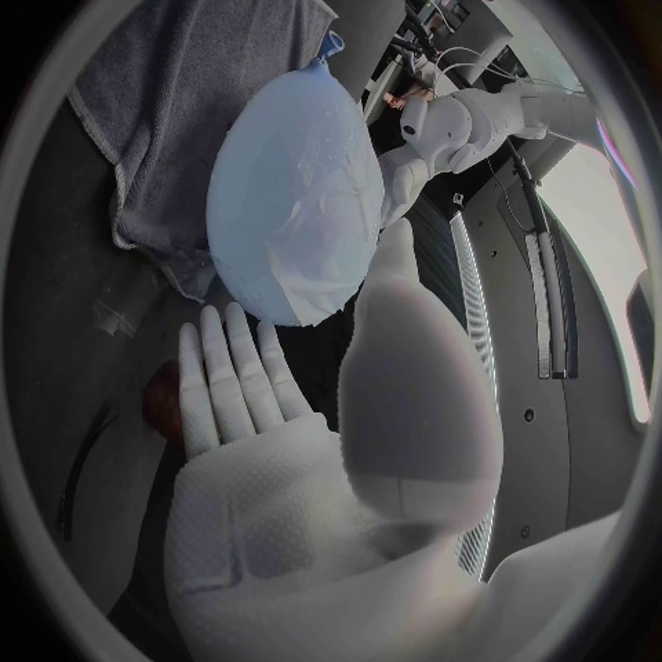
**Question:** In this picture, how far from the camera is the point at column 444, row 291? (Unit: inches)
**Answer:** Estimated at 57.0in.

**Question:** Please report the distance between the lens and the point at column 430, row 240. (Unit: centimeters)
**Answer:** Looks like 167.0cm.

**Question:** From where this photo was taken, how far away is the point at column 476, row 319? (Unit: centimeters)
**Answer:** Around 138.4cm.

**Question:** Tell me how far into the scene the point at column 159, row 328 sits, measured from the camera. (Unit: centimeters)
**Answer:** About 15.8cm.

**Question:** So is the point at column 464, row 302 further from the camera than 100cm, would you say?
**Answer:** yes

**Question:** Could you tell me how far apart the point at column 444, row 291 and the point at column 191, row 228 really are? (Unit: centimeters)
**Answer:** Looks like 178.3cm.

